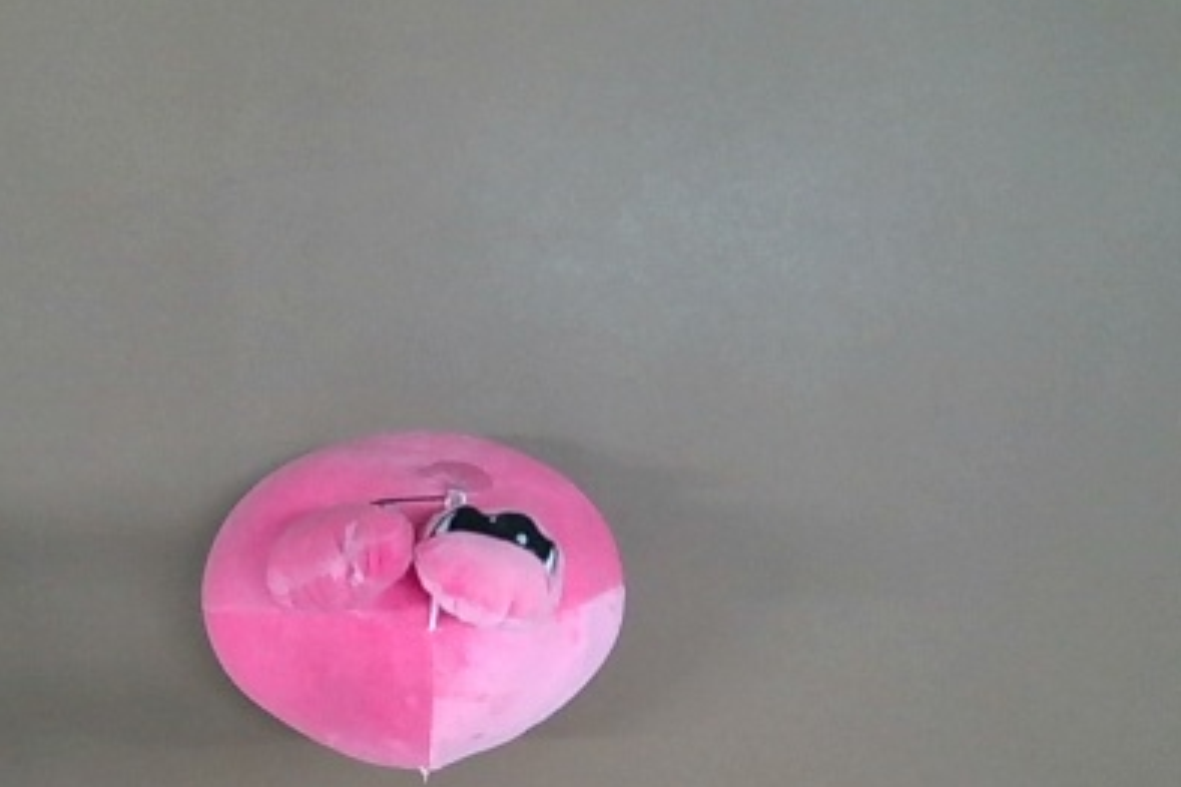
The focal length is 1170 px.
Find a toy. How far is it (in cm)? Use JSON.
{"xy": [413, 590], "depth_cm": 43.8}
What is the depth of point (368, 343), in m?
0.587
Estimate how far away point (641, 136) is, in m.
0.569
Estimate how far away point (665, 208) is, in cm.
57.4
